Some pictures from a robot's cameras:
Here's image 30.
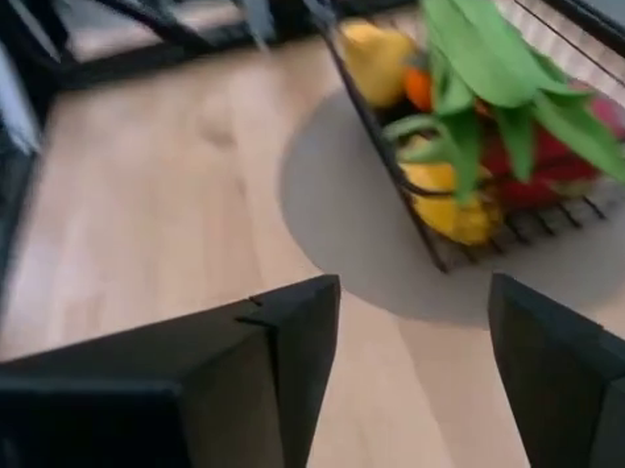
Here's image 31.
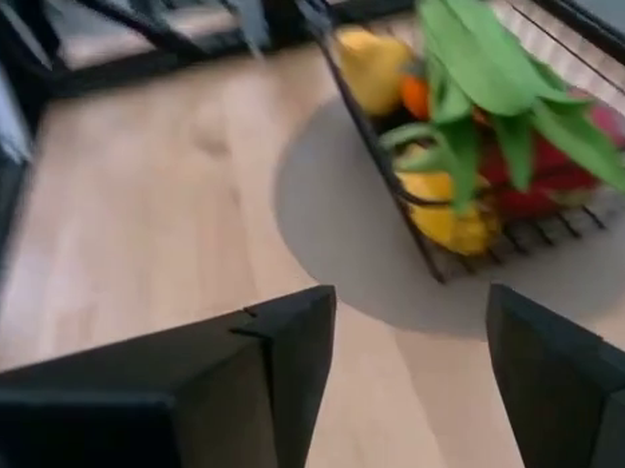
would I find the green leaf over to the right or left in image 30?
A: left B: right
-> B
